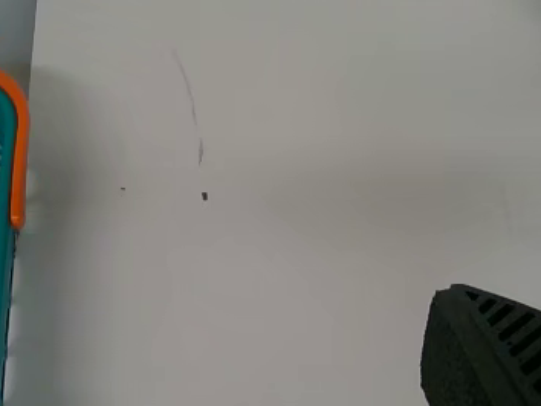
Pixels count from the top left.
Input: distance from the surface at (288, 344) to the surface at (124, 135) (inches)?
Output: 7.7 in.
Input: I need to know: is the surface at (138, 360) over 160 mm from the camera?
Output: Yes.
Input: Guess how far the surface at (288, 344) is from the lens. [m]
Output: 0.393 m.
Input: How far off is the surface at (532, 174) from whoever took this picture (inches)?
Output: 18.9 in.
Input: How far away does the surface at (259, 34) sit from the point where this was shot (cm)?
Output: 50.3 cm.
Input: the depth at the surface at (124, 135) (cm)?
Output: 44.5 cm.
